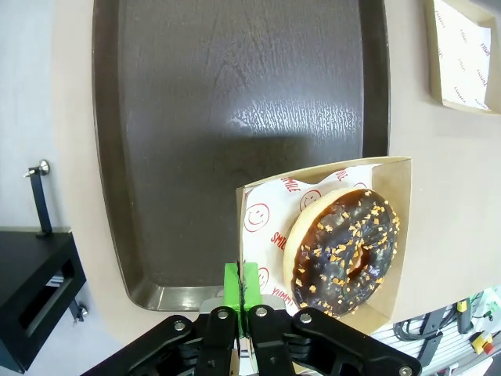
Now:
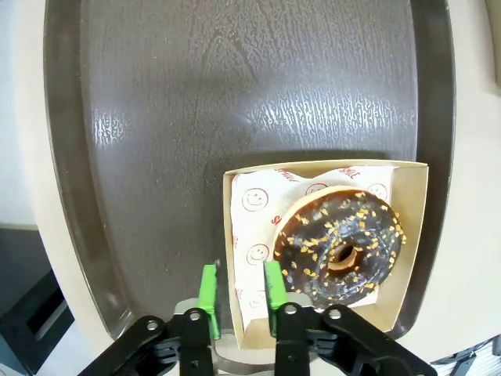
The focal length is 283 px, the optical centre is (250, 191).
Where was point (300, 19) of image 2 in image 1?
[282, 54]
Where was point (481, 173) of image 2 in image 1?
[417, 162]
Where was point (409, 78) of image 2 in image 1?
[357, 95]
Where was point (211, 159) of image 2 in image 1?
[218, 151]
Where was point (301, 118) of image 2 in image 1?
[281, 123]
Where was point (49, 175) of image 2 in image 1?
[84, 164]
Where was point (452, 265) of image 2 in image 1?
hidden
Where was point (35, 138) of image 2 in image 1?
[72, 133]
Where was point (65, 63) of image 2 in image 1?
[107, 76]
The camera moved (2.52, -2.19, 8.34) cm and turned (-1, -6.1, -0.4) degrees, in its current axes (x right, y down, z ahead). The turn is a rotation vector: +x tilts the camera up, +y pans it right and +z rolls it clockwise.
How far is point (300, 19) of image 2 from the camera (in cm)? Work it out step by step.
Same point in image 1: (282, 54)
Lens distortion: too large to triangulate
Estimated depth ≈ 16.3 cm
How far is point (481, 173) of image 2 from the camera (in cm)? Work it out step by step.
Same point in image 1: (417, 162)
Lens distortion: too large to triangulate
Estimated depth ≈ 19.5 cm
